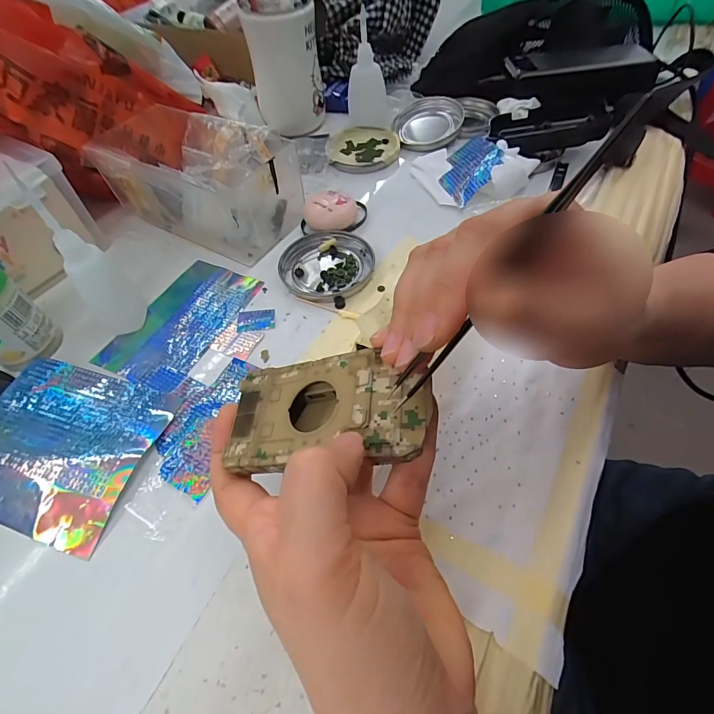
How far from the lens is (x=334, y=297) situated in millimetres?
316

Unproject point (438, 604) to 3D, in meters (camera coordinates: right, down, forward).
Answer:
(0.029, 0.089, 0.143)

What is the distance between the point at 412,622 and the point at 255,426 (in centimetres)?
10.3

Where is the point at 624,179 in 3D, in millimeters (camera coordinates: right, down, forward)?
(251, -167, 373)

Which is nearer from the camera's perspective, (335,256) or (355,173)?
(335,256)

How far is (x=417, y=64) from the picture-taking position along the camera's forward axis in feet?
1.846

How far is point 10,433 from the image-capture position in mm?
258

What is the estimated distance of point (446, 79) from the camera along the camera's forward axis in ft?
1.540

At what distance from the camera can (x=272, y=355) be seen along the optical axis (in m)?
0.292

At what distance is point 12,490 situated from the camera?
24.0 centimetres

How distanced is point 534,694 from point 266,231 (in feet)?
1.150

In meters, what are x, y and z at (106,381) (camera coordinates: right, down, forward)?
(-0.179, 0.018, 0.284)

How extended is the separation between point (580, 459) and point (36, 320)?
0.383 meters

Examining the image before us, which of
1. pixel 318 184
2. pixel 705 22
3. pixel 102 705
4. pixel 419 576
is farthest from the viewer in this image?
pixel 705 22

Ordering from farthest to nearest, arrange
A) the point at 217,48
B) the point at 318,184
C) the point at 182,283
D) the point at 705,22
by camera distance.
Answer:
the point at 705,22 → the point at 217,48 → the point at 318,184 → the point at 182,283

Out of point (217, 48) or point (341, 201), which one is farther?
point (217, 48)

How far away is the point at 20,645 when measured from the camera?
20.0 cm

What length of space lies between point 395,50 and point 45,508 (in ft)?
2.083

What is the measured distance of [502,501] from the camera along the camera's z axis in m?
0.222

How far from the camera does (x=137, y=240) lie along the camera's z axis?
0.383m

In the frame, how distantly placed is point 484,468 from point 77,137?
16.59 inches

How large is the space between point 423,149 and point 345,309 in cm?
24.4

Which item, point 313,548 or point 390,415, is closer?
point 313,548
